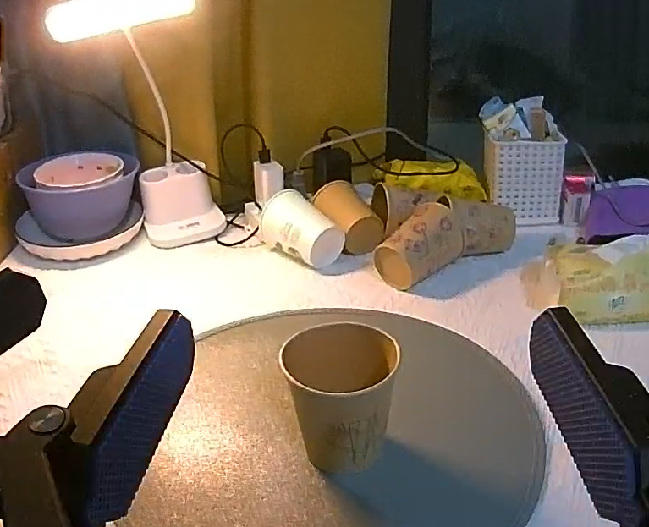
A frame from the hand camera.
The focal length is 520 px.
**How far off is the spot at (533, 486) from whoever took this picture? Measure in centimeters.**
29.9cm

**From this vantage point, how far off is the spot at (324, 481)? Measure in centimeters.**
31.8cm

**how far away is the spot at (21, 258) from the camera in this shot
Measure in centimeters.**
57.0cm

**Pick the farther one: the spot at (244, 109) or the spot at (61, 337).**
The spot at (244, 109)

**What's the 3D distance the spot at (61, 337) to the spot at (164, 70)? Measure in centimeters.**
34.0cm

**Which is the more faraway one, the spot at (164, 70) or the spot at (268, 465)?**
The spot at (164, 70)

